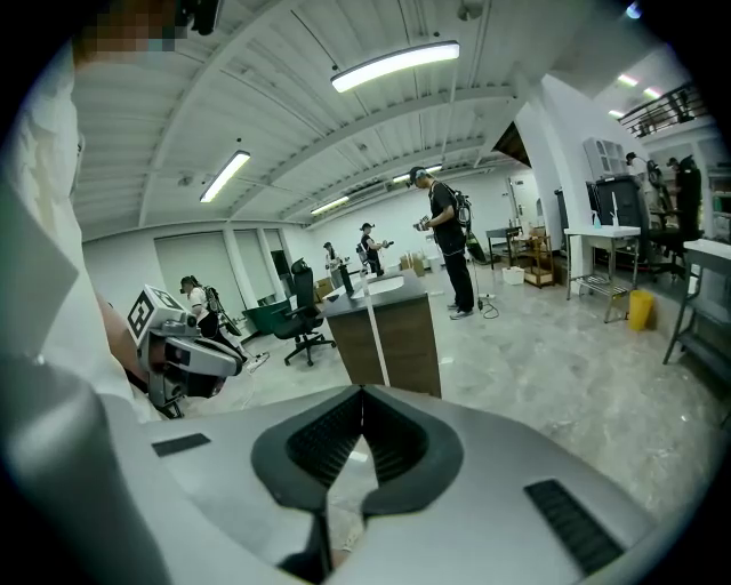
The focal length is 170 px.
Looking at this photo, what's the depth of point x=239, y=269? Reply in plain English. It's about 10.7 feet away.
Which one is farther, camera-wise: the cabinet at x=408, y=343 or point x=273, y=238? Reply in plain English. Point x=273, y=238, it's more distant.
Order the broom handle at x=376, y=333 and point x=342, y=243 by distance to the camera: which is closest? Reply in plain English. I'd say the broom handle at x=376, y=333.
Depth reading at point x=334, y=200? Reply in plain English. Point x=334, y=200 sits about 13.4 feet away.
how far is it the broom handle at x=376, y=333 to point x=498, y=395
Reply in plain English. The distance is about 2.9 feet.
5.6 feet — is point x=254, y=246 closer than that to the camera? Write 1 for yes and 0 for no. 0
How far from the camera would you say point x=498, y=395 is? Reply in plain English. Approximately 2.6 feet.
